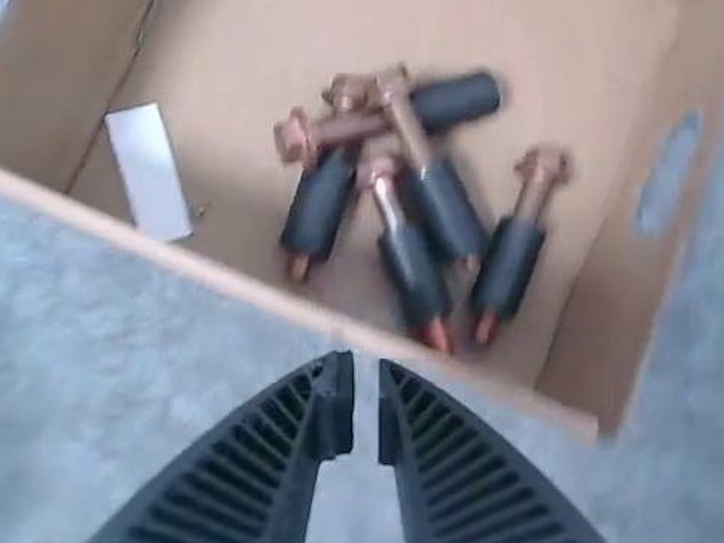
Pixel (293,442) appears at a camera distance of 10.7 centimeters.
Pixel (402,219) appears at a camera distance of 23.3 centimeters.
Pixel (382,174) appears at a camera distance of 23.6 centimeters.
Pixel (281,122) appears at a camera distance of 25.1 centimeters.
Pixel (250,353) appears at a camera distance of 24.2 centimeters.
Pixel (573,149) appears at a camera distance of 25.4 centimeters.
